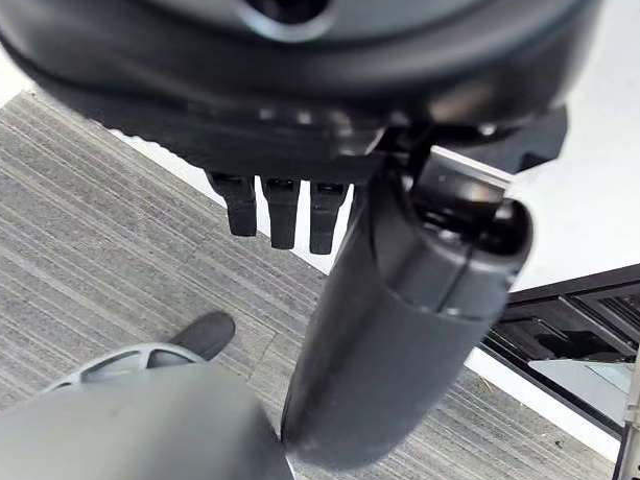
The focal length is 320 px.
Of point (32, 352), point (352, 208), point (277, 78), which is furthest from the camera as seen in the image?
point (32, 352)

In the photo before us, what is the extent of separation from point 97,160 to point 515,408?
0.960 m

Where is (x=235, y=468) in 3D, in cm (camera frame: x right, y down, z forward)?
(-2.0, 5.4, 7.4)

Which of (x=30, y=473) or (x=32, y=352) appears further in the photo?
(x=32, y=352)

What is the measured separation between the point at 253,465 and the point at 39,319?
639 mm

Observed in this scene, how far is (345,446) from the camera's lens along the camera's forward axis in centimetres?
8.0

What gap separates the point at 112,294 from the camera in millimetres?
566

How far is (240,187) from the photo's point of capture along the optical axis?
11.4cm

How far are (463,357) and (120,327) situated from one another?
0.629m

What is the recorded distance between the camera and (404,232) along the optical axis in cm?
5.2

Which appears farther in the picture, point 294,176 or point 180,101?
point 294,176

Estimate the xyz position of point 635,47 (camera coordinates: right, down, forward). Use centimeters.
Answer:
(12.7, -7.8, 12.1)

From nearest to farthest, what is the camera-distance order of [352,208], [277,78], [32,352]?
[277,78] < [352,208] < [32,352]

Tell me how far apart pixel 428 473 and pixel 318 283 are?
0.415 metres

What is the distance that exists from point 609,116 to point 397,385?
0.173 meters

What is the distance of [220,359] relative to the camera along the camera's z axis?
578mm

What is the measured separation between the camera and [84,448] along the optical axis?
0.228 feet

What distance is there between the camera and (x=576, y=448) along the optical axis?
2.036ft

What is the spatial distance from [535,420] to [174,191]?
870 mm

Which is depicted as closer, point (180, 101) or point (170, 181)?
point (180, 101)

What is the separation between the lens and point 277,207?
0.133 m

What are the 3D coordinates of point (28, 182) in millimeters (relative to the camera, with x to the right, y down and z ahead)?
(-510, -101, 584)

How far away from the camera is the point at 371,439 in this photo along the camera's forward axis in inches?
3.28
